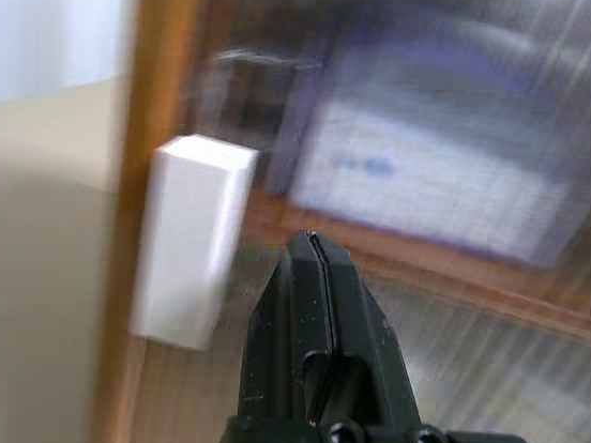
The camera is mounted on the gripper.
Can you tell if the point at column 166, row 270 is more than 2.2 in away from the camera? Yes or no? Yes
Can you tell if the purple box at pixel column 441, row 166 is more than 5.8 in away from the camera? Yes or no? No
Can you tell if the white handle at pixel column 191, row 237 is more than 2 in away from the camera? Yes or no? Yes
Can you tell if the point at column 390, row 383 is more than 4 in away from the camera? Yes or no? No
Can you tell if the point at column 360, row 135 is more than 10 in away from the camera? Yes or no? No
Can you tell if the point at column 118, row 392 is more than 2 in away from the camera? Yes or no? Yes
